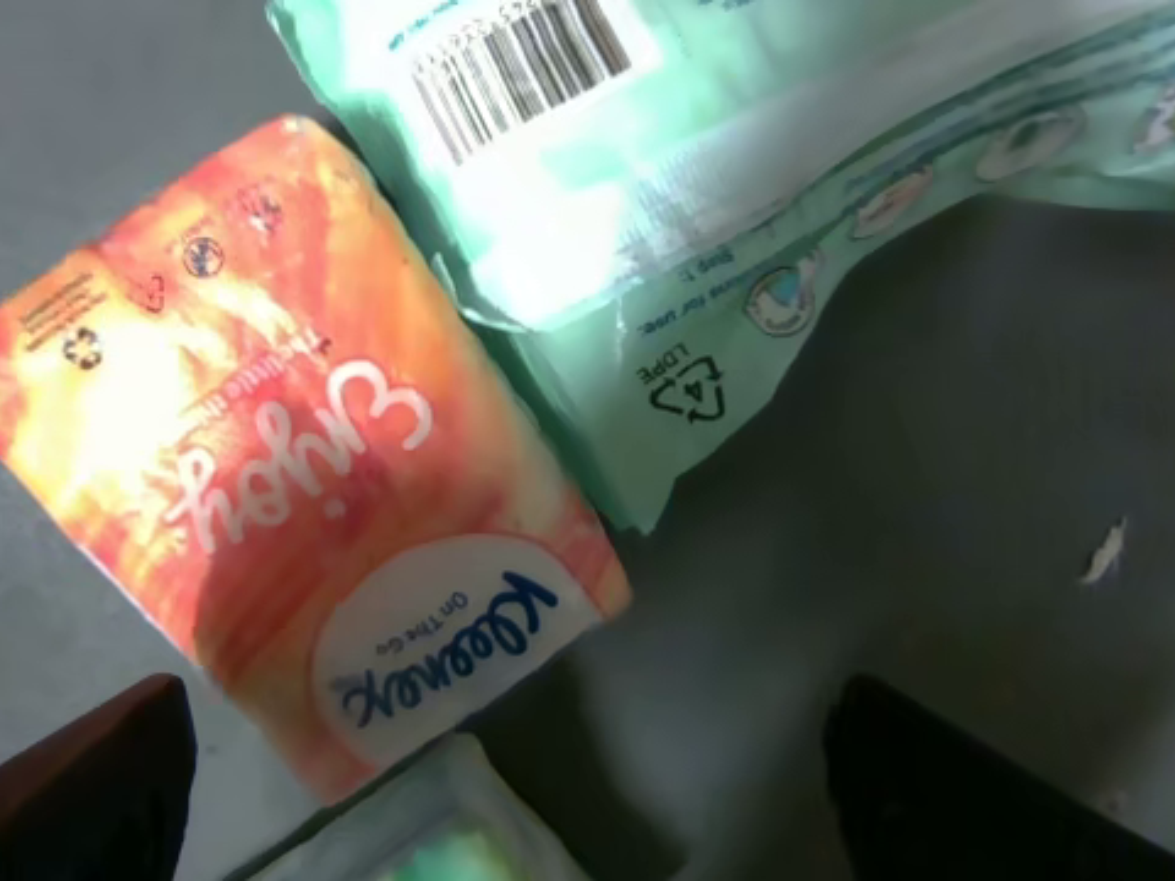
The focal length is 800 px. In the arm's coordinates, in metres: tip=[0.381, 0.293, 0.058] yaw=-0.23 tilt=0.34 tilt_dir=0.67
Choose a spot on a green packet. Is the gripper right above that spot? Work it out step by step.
Green packet: pixel (652, 160)
Spot straight below the gripper: (484, 696)
Gap right in the image ≈ 0.019 m
Gap up in the image ≈ 0.066 m
Image right, in the arm's axes = (cos(yaw), sin(yaw)) = (cos(-0.23), sin(-0.23)) = (0.974, -0.228)
Image up, in the arm's axes = (-sin(yaw), cos(yaw)) = (0.228, 0.974)
Move = gap right × image right + gap up × image up = 0.019 × (0.974, -0.228) + 0.066 × (0.228, 0.974) = (0.034, 0.060) m
New position = tip + move = (0.381, 0.293) + (0.034, 0.060) = (0.415, 0.353) m
Distance to move = √(0.034² + 0.060²) = 0.069 m
Lined up (within 0.02 m)? 0.069 ≥ 0.02, so no
